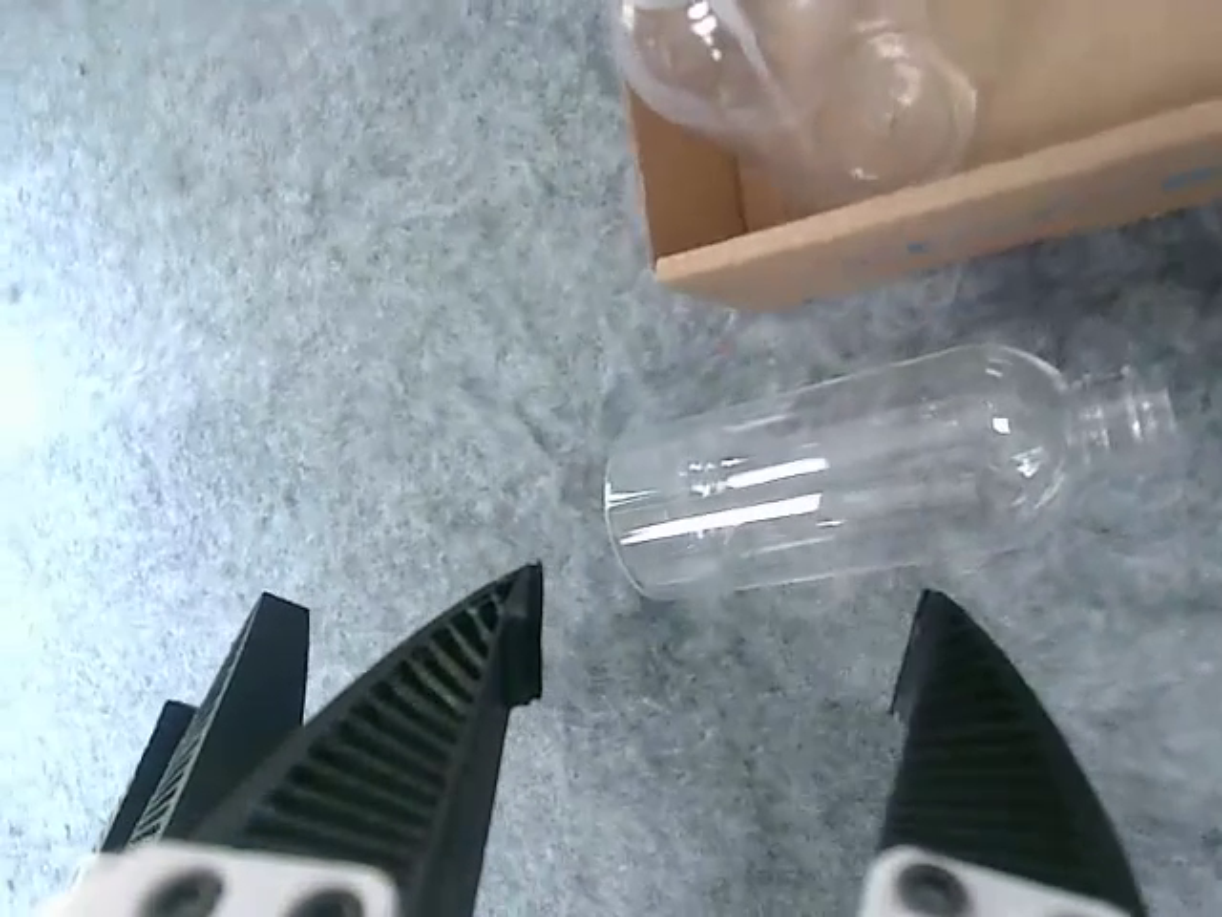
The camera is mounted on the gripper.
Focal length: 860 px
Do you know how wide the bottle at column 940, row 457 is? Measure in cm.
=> Around 5 cm across.
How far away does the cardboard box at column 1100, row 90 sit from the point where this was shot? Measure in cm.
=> Approximately 17 cm.
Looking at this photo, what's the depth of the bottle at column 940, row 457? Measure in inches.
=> The bottle at column 940, row 457 sits about 8 in away.
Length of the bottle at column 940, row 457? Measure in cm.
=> Around 14 cm long.
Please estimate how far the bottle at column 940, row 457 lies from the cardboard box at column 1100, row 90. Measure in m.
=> That's roughly 0.08 m.
